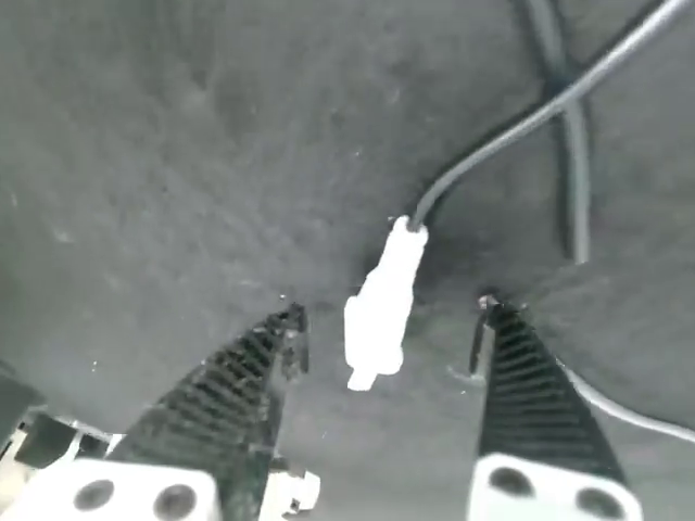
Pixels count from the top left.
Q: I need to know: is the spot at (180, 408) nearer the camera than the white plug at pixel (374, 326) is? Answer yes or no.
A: yes
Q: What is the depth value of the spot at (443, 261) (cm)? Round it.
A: approximately 13 centimetres
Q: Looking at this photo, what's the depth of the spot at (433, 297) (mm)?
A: approximately 140 millimetres
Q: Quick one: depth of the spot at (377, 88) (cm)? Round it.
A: approximately 10 centimetres
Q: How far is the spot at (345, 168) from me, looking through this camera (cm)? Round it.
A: approximately 11 centimetres
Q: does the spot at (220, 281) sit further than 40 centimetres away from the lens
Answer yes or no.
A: no
